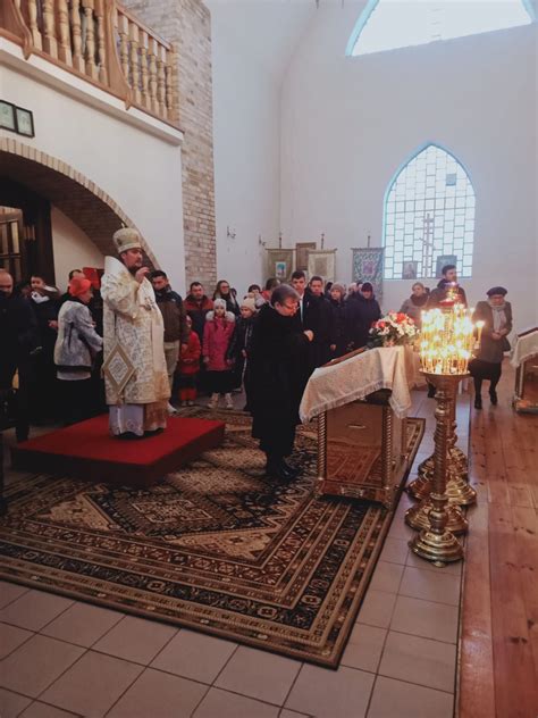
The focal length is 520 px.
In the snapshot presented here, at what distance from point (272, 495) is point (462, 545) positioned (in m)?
1.37

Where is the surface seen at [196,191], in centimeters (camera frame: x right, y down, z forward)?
(-123, -285, 886)

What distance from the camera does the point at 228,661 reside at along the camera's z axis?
219 cm

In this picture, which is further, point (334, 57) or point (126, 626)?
point (334, 57)

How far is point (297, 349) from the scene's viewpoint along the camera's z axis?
4.04 m

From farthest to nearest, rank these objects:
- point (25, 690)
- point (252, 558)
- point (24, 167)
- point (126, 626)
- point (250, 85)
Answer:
point (250, 85) → point (24, 167) → point (252, 558) → point (126, 626) → point (25, 690)

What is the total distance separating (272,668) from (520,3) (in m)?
14.1

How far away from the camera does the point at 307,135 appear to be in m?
13.2

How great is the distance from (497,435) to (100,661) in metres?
4.58

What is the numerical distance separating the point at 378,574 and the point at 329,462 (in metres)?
1.03

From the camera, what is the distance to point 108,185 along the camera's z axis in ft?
22.4

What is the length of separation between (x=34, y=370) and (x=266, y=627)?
4.40 metres

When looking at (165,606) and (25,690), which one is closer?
(25,690)

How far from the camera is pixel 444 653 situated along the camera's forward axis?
2.22 meters

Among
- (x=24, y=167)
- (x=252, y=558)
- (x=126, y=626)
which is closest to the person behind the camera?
(x=126, y=626)

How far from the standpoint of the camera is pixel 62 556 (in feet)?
9.95

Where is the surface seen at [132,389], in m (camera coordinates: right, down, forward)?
(-1.15, 0.25, 4.36)

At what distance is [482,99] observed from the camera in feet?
38.5

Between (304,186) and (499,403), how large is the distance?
842 cm

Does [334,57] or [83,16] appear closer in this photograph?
[83,16]

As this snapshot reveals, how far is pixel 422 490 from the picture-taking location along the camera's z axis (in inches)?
152

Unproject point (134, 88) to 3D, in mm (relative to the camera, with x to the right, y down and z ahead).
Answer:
(-1844, -3711, 7121)

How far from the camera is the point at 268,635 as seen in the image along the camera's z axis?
7.66ft
